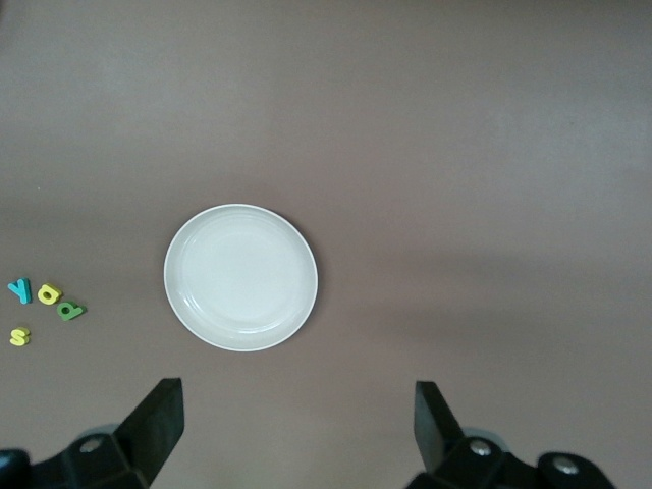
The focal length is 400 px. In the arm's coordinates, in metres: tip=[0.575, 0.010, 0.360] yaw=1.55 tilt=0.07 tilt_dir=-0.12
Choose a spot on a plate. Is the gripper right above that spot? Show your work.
Plate: at (240, 269)
Going straight down, the gripper lands at: (319, 239)
Gap right in the picture ≈ -0.105 m
Gap up in the picture ≈ -0.038 m
Picture right, in the arm's axes = (cos(yaw), sin(yaw)) = (cos(1.55), sin(1.55)) = (0.021, 1.000)
Picture up, in the arm's axes = (-sin(yaw), cos(yaw)) = (-1.000, 0.021)
Move = gap right × picture right + gap up × picture up = -0.105 × (0.021, 1.000) + (-0.038) × (-1.000, 0.021) = (0.036, -0.106) m
Target = tip + move = (0.575, 0.010) + (0.036, -0.106) = (0.611, -0.096) m
Length of the move = √(0.036² + (-0.106)²) = 0.112 m
Lined up (within 0.02 m)? 0.112 ≥ 0.02, so no
